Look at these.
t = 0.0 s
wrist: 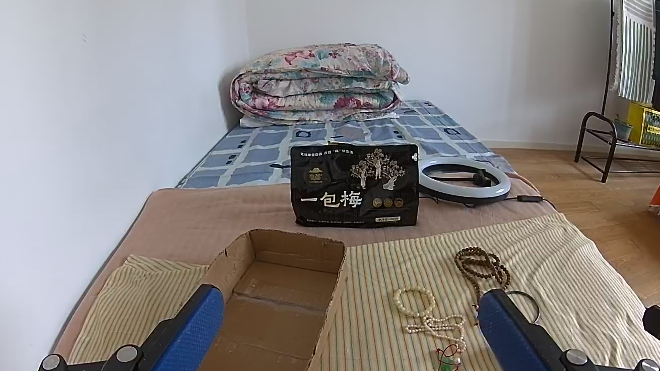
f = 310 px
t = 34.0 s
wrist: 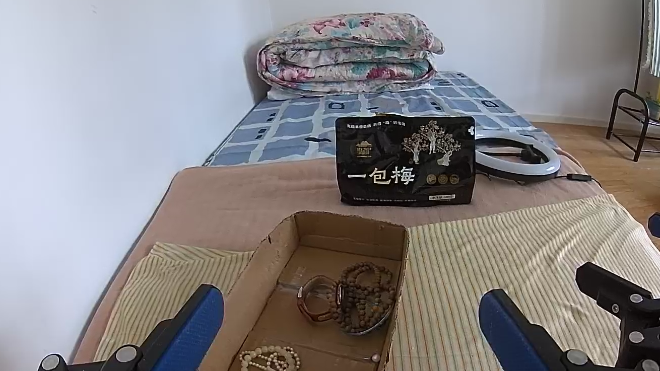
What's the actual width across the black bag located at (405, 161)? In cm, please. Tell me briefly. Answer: I'd say 15.1 centimeters.
